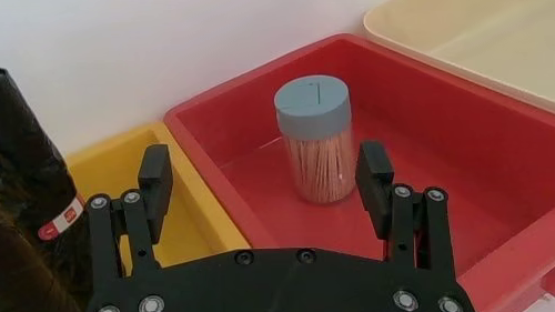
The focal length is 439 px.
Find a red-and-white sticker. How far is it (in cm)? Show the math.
Pixel: (63, 221)
Opposite edges: (42, 238), (81, 204)
Apparent span = sqrt((81 - 42)**2 + (238 - 204)**2) = 52 px
Physical span ~ 3.2 cm
Depth = focal length * physical span / apparent span = 439 * 3.2 / 52 = 27.0 cm
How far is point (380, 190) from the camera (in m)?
0.155
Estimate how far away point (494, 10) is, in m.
0.494
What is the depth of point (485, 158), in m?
0.294
